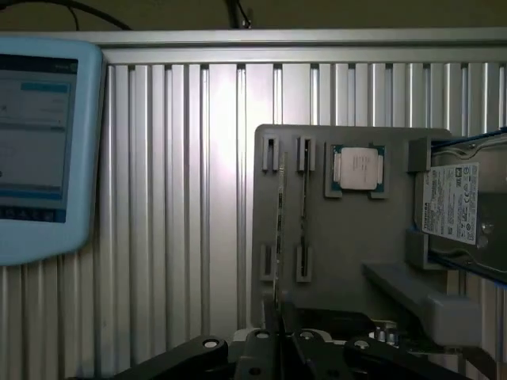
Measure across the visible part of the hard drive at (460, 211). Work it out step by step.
True size: about 10.6 cm
Opposite edges: (460, 139), (460, 267)
Size in pixels = 267 - 139 = 128 px
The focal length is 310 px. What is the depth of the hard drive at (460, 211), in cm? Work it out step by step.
Depth = focal length * true size / size in pixels = 310 * 10.6 / 128 = 25.7 cm
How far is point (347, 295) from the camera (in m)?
0.329
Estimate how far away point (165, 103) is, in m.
0.341
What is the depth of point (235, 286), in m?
0.339
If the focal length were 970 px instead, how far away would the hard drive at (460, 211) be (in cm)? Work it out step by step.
Depth = focal length * true size / size in pixels = 970 * 10.6 / 128 = 80.3 cm
